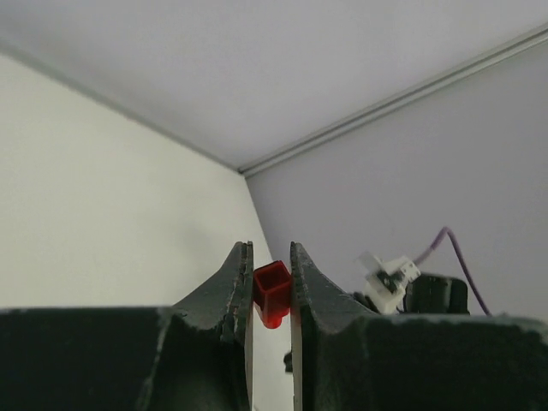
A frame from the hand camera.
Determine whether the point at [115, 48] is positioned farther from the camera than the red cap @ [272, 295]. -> yes
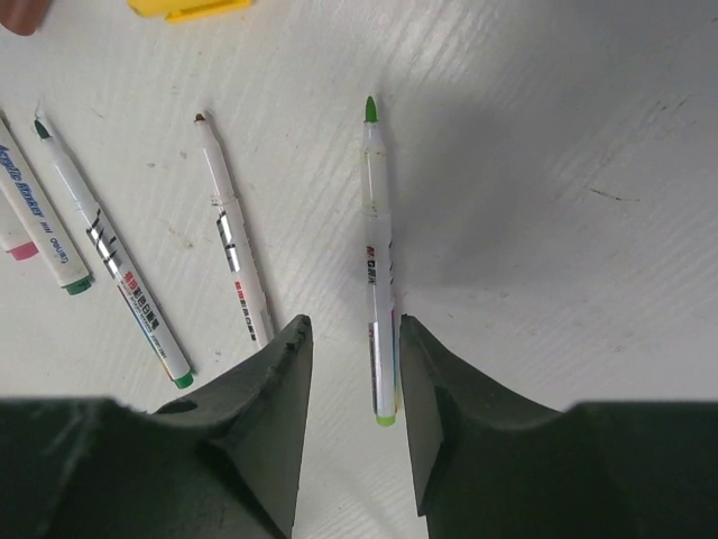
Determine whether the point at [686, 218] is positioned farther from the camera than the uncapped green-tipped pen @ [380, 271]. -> no
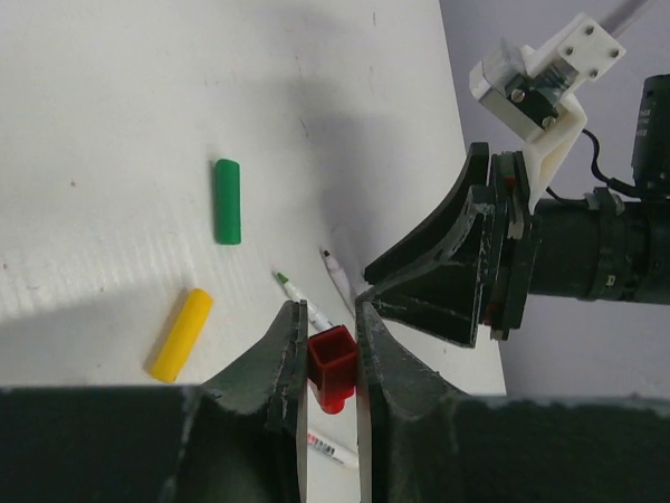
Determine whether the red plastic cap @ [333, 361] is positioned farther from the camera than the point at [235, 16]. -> no
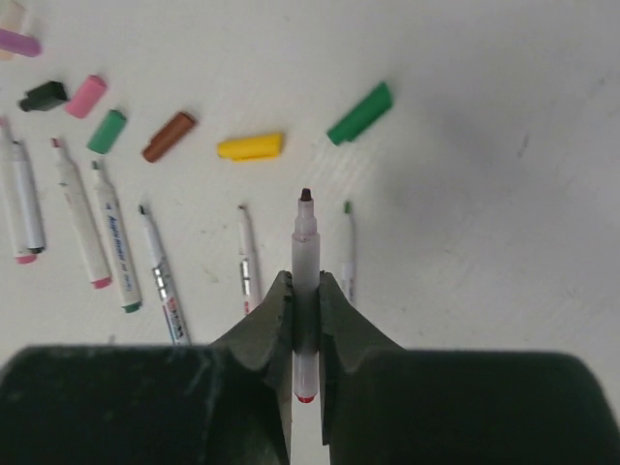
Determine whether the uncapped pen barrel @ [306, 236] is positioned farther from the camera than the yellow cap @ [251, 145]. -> no
